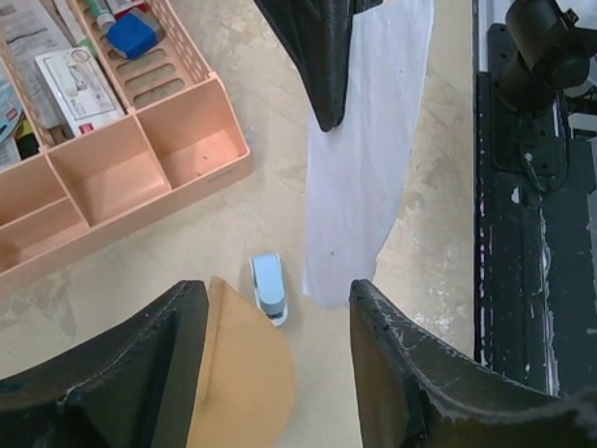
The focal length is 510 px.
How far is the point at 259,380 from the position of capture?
30.3 centimetres

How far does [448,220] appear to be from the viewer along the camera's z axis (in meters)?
0.517

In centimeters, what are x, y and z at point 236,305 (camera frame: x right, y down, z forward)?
(-3.7, 4.9, 30.7)

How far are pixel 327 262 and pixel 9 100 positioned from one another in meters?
0.438

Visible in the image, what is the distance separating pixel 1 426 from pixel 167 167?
1.603 ft

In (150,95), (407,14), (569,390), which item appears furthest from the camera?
(150,95)

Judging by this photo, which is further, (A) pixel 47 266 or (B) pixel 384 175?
(A) pixel 47 266

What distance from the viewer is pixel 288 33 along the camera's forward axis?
0.187 metres

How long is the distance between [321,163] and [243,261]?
30.7cm

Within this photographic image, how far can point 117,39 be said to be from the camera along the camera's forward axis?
1.801 ft

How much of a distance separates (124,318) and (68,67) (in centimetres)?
25.3

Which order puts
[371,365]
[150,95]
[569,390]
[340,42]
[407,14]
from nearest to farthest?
[371,365], [407,14], [340,42], [569,390], [150,95]

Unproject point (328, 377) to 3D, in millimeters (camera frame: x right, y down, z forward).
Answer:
(27, 136, 455)

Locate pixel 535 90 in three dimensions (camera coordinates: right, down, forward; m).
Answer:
(0.243, -0.137, 0.511)

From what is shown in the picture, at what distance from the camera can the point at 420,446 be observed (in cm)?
6.8

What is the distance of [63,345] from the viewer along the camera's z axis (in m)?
0.453

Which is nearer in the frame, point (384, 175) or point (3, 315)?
point (384, 175)

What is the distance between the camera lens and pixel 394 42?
148 mm

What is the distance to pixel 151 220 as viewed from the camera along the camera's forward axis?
1.613 ft

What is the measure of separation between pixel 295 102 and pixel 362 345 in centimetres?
46.7

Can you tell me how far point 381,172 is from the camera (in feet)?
0.546

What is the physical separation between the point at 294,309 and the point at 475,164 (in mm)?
251
